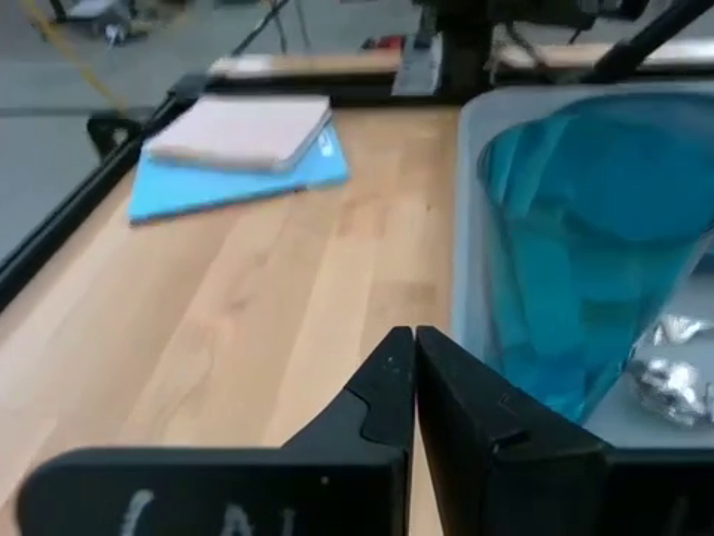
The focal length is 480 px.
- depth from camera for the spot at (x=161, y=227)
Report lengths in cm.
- Close to 46.1 cm.
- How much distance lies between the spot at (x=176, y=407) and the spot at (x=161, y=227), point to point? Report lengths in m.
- Just about 0.206 m.
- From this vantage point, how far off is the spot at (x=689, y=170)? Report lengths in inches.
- Roughly 7.3 in from the viewpoint.
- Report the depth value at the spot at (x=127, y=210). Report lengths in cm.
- The camera is 48.8 cm from the spot at (x=127, y=210).
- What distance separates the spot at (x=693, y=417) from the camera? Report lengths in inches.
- The depth is 10.3 in.
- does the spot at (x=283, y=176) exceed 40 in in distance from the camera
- nope
